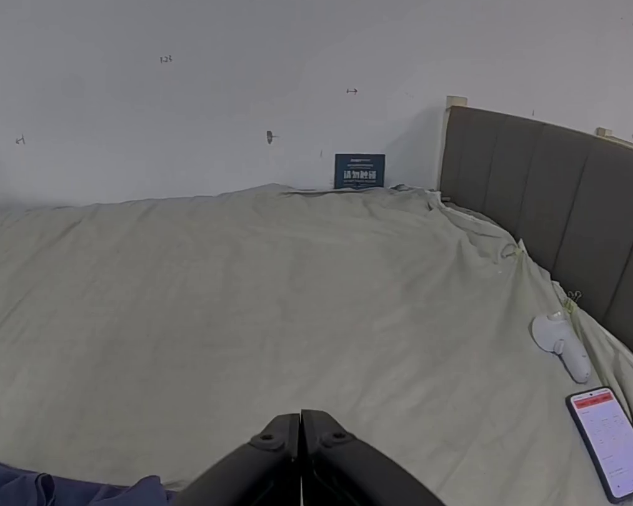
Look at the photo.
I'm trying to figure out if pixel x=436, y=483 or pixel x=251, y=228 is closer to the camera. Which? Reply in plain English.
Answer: In this photo, of pixel x=436, y=483 and pixel x=251, y=228, the one closer to the camera is pixel x=436, y=483.
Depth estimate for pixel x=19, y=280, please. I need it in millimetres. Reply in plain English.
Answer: The distance from the camera to pixel x=19, y=280 comes out to 586 mm.
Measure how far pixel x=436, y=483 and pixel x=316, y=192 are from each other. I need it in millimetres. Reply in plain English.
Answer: The real-world distance between pixel x=436, y=483 and pixel x=316, y=192 is approximately 931 mm.
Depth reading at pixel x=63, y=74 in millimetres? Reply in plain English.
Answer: The distance from the camera to pixel x=63, y=74 comes out to 941 mm.
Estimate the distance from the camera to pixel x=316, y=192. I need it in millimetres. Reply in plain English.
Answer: In this image, the depth of pixel x=316, y=192 is roughly 1116 mm.
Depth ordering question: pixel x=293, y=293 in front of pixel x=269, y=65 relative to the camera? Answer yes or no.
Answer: yes
